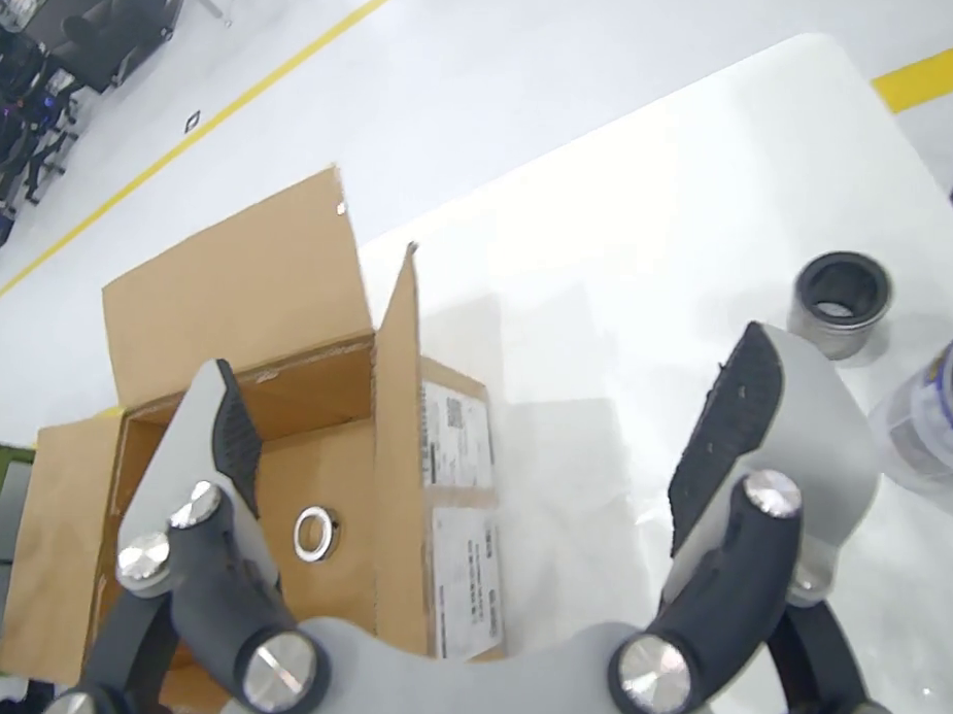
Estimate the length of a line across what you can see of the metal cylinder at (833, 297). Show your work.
True size ≈ 4.9 cm
Opposite edges: (799, 275), (875, 324)
Size in the image = √((875 − 799)² + (324 − 275)²) = 90 px
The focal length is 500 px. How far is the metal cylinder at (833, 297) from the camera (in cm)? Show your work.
Distance from the camera = focal length × true size / size in the image = 500 × 4.9 / 90 = 27.2 cm
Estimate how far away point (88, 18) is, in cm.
284.7
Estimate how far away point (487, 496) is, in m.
0.406
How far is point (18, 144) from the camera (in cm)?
324.7
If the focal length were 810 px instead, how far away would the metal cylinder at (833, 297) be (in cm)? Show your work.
Distance from the camera = focal length × true size / size in the image = 810 × 4.9 / 90 = 44.1 cm
